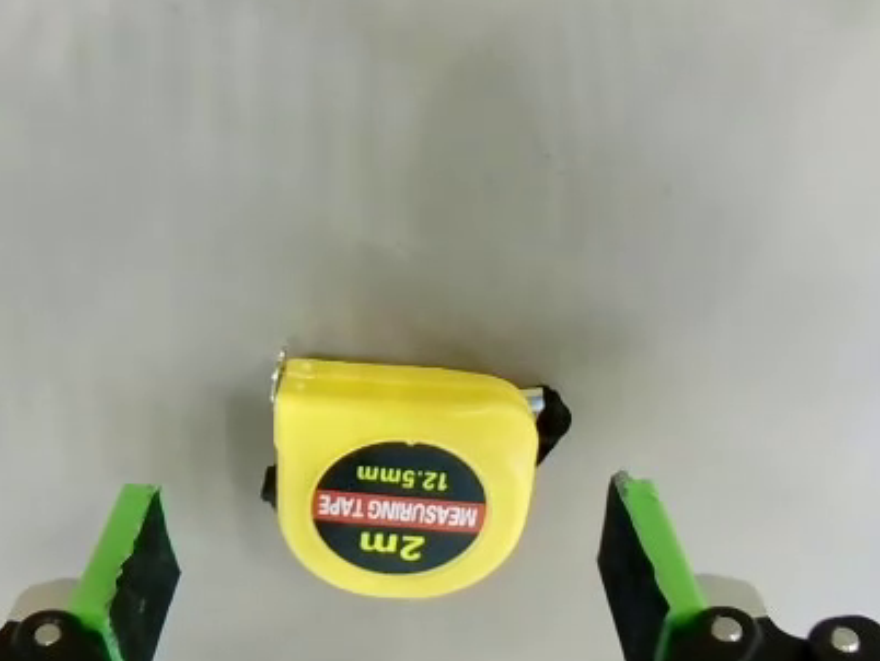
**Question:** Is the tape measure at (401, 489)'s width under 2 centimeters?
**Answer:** no

